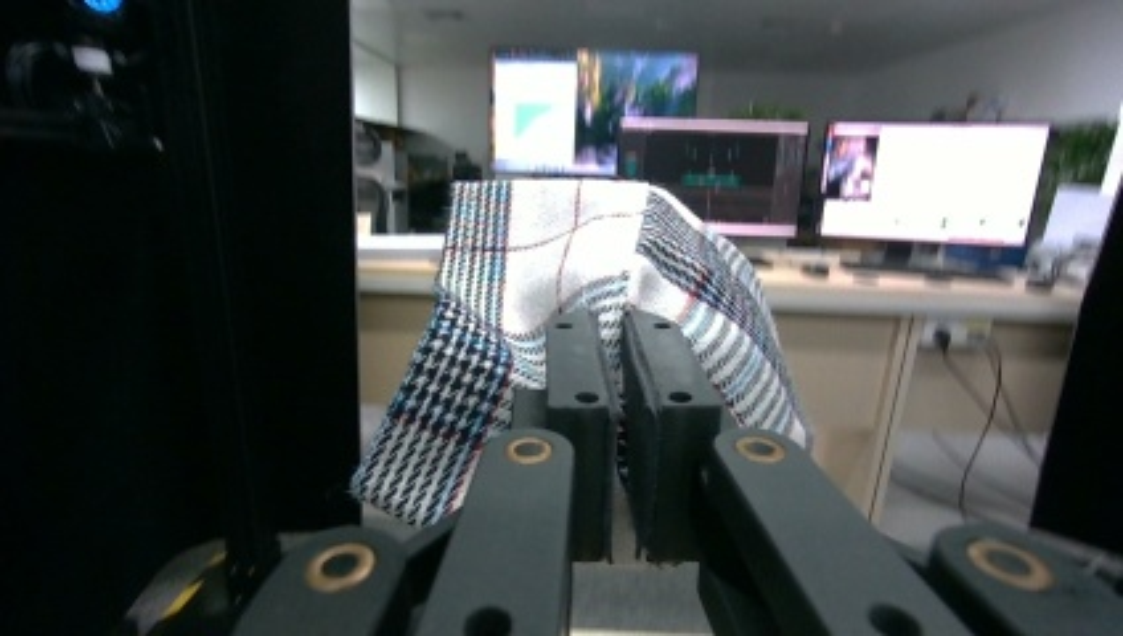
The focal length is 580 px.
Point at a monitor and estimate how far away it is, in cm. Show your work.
Position in the image: (727, 162)
Edge pixels: (617, 175), (800, 179)
Span in the image = sqrt((800 - 617)^2 + (179 - 175)^2) = 183 px
True span: about 59.6 cm
Distance from the camera = focal length * true span / span in the image = 580 * 59.6 / 183 = 188.9 cm
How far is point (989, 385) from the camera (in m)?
1.554
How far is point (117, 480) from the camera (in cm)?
107.4
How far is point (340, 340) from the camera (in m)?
1.235
